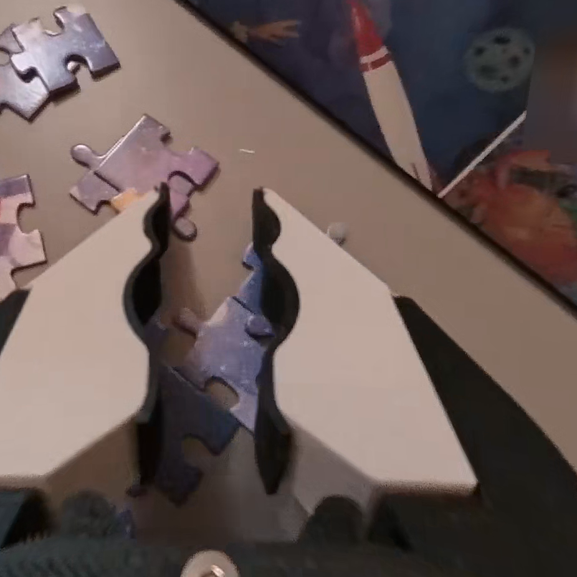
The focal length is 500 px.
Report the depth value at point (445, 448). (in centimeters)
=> 7.3cm
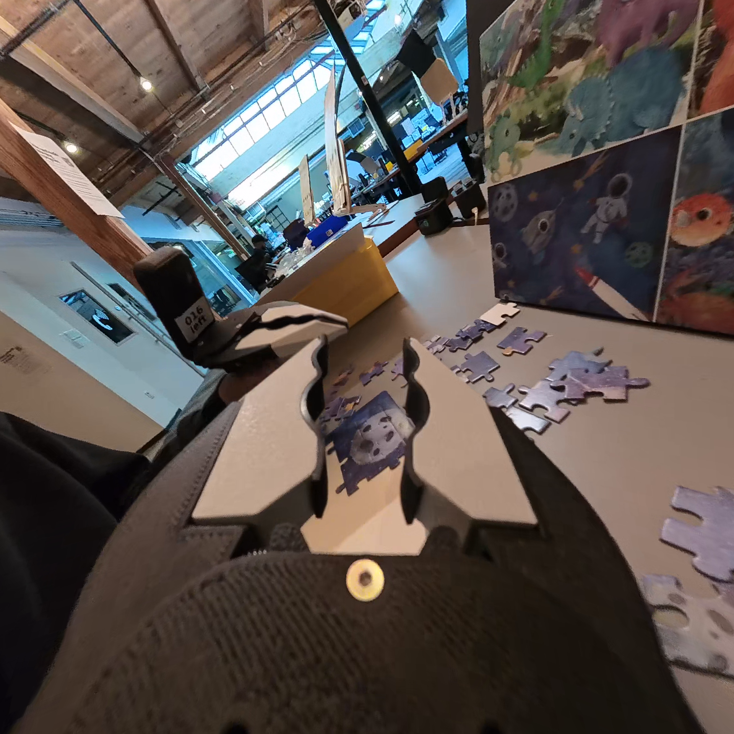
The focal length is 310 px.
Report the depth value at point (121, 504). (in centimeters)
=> 35.0cm
